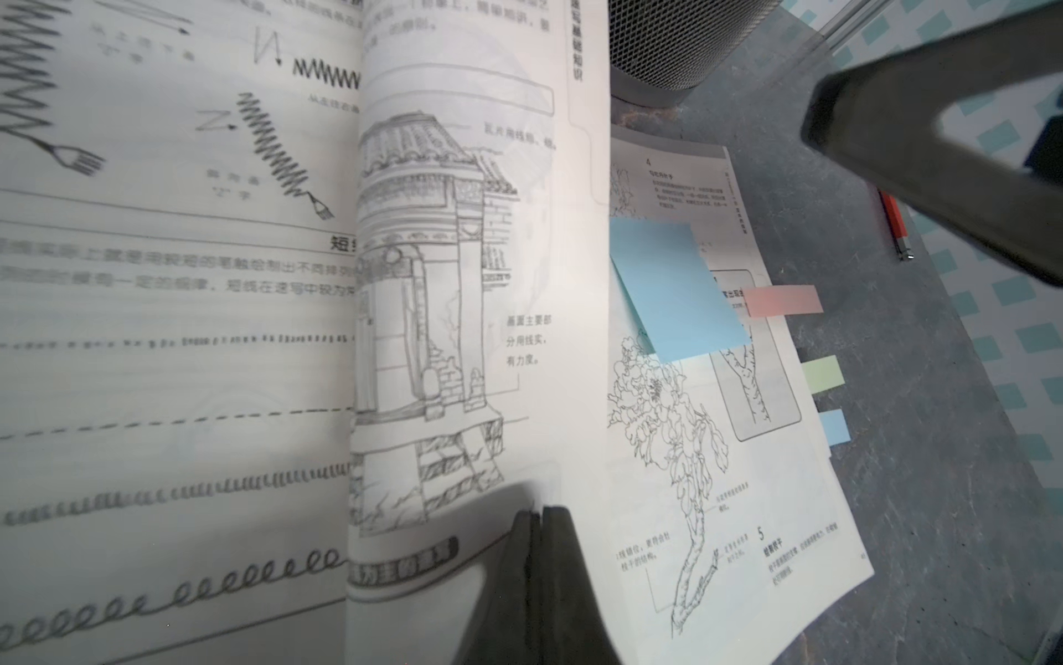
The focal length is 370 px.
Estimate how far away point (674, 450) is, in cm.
17.0
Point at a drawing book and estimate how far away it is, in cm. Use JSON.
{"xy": [311, 340], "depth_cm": 10.4}
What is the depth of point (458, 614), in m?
0.084
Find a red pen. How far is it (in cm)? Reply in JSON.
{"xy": [902, 245], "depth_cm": 42.6}
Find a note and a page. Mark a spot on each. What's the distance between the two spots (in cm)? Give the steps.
Note: at (688, 317), depth ≈ 20.2 cm
Page: at (179, 114), depth ≈ 10.4 cm
Difference in the image plane ≈ 19.0 cm
Depth difference = 20.2 - 10.4 = 9.8 cm
Straight-line distance = √(difference in the image plane² + depth difference²) = √(19.0² + 9.8²) = 21.4 cm
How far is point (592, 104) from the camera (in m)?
0.120
